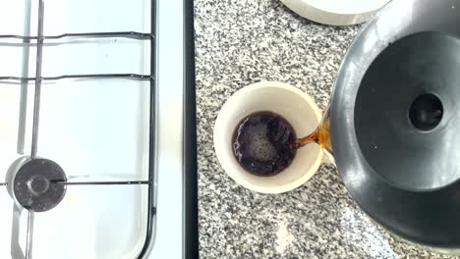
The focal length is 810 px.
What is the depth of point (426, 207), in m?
0.571
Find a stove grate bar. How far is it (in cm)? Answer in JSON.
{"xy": [104, 182], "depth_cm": 69.7}
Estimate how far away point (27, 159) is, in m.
0.726
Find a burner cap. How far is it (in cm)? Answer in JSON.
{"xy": [39, 184], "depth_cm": 71.7}
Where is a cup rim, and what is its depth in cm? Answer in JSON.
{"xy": [222, 152], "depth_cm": 66.8}
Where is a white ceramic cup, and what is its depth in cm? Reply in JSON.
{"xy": [279, 106], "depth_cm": 70.9}
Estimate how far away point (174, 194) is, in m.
0.704
